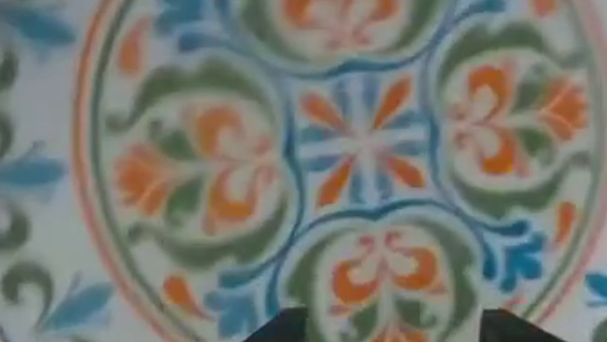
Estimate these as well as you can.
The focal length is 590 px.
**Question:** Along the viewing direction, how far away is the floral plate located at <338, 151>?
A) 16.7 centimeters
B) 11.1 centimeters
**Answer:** A) 16.7 centimeters

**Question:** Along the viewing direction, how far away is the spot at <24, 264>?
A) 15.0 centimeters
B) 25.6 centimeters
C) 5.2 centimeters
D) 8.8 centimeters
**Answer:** A) 15.0 centimeters

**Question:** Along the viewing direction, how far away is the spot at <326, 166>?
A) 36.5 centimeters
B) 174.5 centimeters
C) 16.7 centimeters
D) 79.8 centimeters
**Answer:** C) 16.7 centimeters

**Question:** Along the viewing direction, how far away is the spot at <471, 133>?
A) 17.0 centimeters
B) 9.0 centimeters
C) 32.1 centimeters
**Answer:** A) 17.0 centimeters

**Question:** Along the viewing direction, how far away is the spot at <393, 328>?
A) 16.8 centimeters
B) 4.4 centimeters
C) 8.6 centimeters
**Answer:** A) 16.8 centimeters

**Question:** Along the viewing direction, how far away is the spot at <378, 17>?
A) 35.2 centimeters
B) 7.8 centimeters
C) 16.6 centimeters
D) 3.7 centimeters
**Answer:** C) 16.6 centimeters

